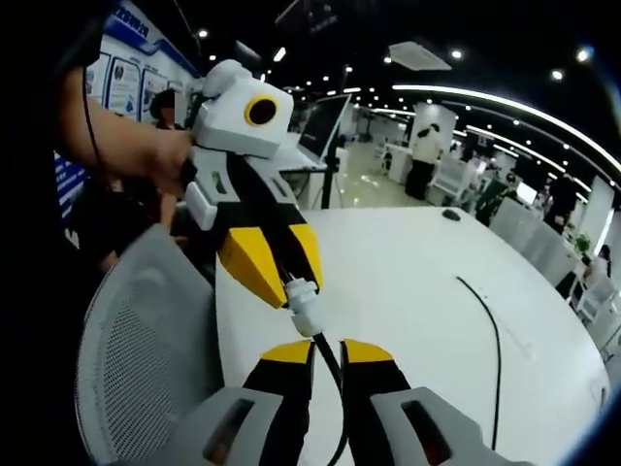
Give me the direct distance from the spot at <464, 154> to the gland at pixel <304, 304>. Round it. Spell it out.

Three hundred eighty-four centimetres.

How far apart are the spot at <384, 106> and the spot at <439, 211> in real space, point to point? Round it. Spell it out.

Five hundred eighty-six centimetres.

Tell me the distance between the camera and the gland at pixel <304, 304>. Round it. Spell it out.

Eleven centimetres.

Depth check: which is nearer the camera, the spot at <408, 307> or the spot at <288, 299>?

The spot at <288, 299>.

Tell which is farther away: the spot at <420, 112> or the spot at <439, 211>.

The spot at <420, 112>.

Looking at this photo, what's the depth of the spot at <359, 184>? Round it. Spell it out.

Three hundred fifty-two centimetres.

